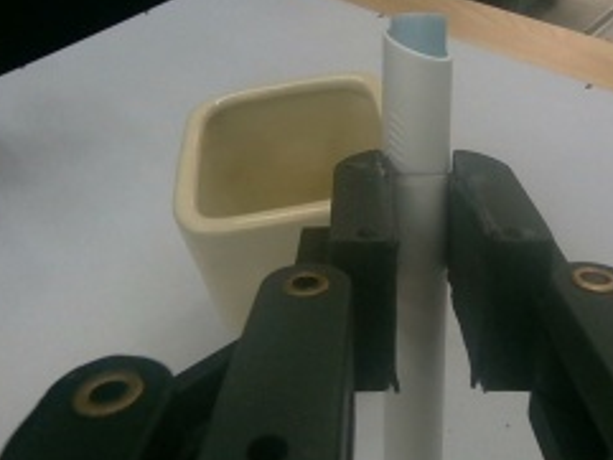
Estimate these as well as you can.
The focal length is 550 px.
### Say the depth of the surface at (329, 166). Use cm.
25.9 cm.

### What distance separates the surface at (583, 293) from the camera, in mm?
67 mm.

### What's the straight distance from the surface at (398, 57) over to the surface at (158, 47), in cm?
45.3 cm.

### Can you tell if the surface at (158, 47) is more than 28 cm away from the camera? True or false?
True.

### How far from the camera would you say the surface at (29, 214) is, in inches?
14.5 in.

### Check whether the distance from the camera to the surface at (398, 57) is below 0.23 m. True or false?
True.

